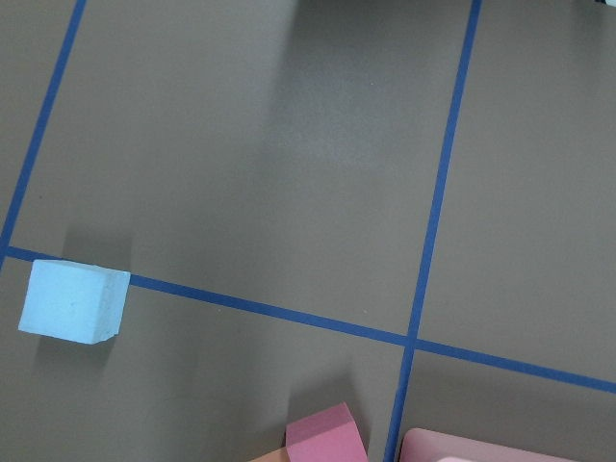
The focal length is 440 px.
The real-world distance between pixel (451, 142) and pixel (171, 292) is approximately 13 inches.
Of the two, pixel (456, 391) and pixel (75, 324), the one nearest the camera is pixel (75, 324).
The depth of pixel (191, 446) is 16 inches.
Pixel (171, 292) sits 17 inches from the camera.
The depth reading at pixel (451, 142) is 18 inches.
